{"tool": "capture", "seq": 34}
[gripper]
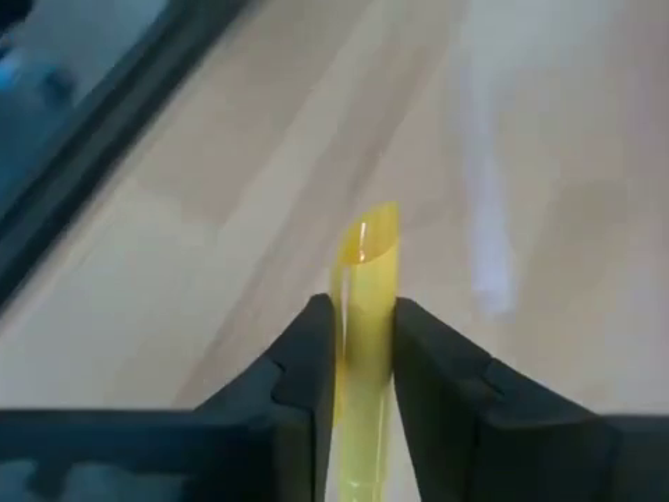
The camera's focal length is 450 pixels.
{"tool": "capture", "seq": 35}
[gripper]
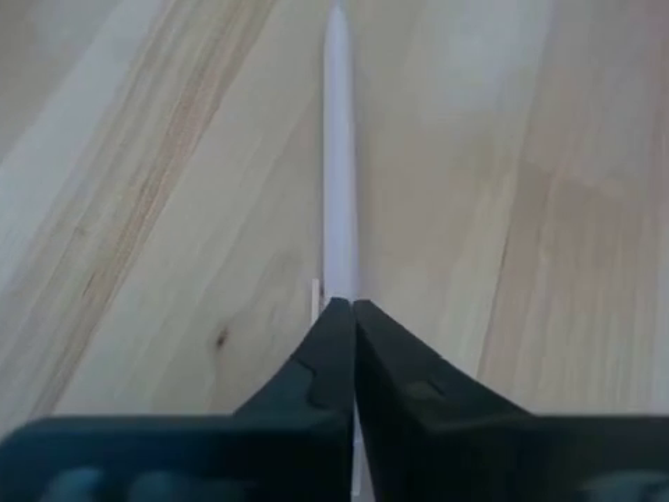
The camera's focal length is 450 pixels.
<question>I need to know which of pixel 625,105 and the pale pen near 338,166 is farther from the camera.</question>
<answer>pixel 625,105</answer>
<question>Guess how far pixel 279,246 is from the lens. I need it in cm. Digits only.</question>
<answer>11.6</answer>
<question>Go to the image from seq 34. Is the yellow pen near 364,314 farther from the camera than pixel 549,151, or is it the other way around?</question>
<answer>pixel 549,151</answer>
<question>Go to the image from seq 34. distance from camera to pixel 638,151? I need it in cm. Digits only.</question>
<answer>27.8</answer>
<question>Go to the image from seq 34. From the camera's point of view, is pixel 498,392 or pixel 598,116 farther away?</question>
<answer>pixel 598,116</answer>
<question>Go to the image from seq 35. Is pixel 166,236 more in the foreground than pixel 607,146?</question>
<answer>Yes</answer>
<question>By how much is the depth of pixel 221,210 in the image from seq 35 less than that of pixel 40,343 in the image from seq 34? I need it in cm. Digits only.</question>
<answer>3.8</answer>
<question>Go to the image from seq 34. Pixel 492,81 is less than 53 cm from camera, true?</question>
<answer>Yes</answer>
